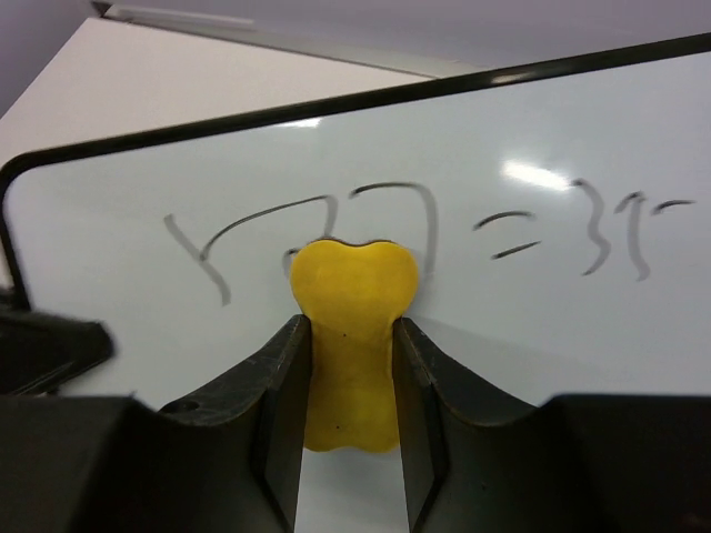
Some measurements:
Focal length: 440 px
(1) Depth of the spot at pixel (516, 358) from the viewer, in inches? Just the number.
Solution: 6.1
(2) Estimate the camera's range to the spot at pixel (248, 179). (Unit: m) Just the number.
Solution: 0.142
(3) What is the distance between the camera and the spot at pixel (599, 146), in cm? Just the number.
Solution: 13.7
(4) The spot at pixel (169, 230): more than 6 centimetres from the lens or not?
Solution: yes
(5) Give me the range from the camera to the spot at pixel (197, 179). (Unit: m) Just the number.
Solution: 0.142
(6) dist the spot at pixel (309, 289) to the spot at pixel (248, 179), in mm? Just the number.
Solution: 41
